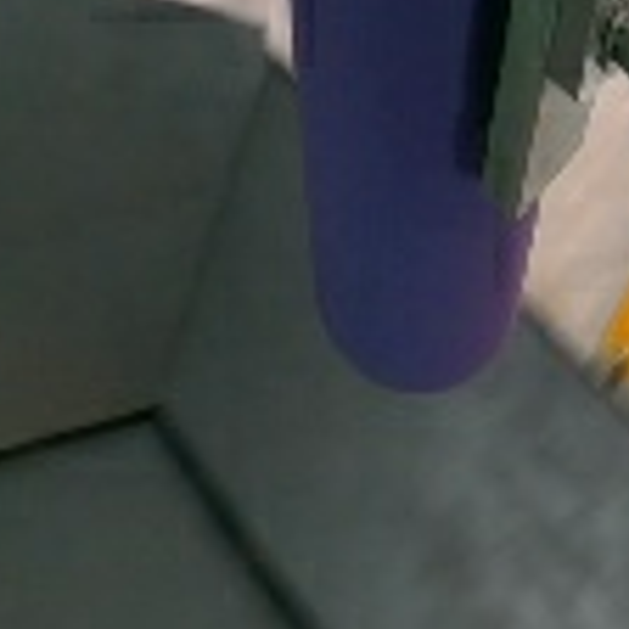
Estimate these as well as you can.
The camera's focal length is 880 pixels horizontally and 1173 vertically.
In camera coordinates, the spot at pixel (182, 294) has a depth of 59 centimeters.
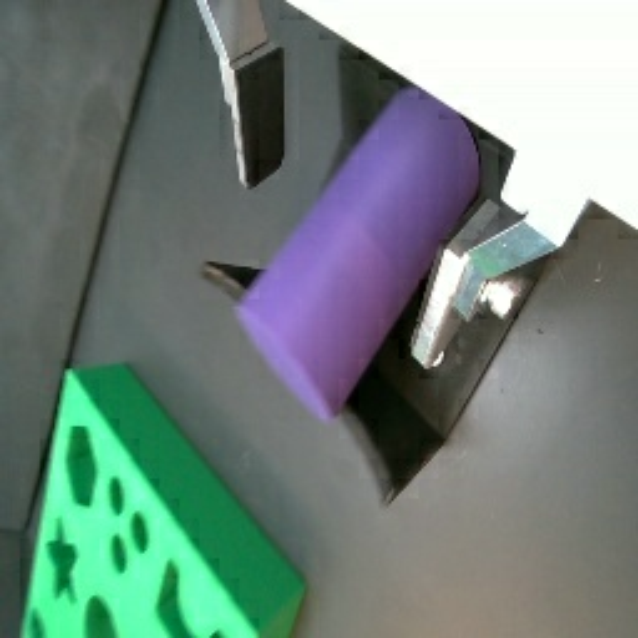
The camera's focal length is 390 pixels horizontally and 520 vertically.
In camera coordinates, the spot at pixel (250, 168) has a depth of 17 centimeters.
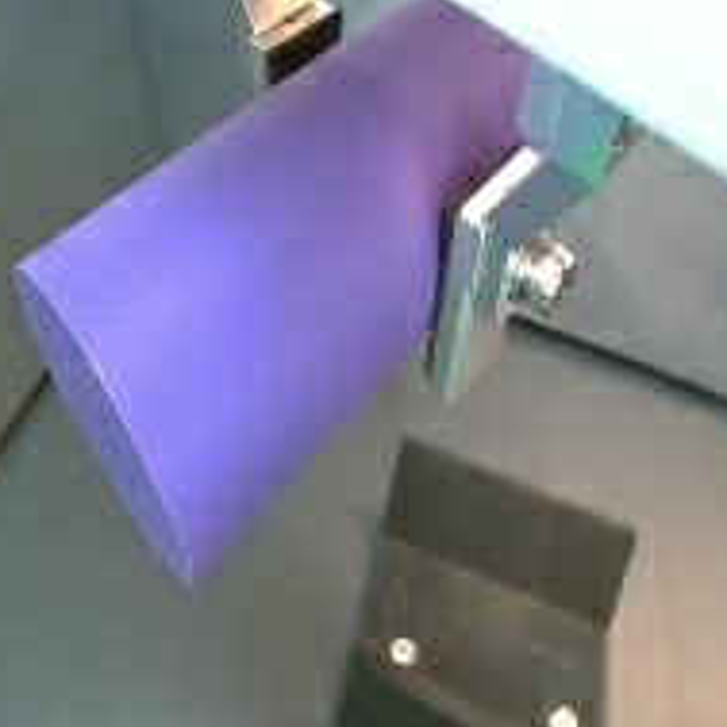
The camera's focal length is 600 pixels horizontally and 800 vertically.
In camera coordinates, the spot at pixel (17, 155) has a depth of 34 centimeters.
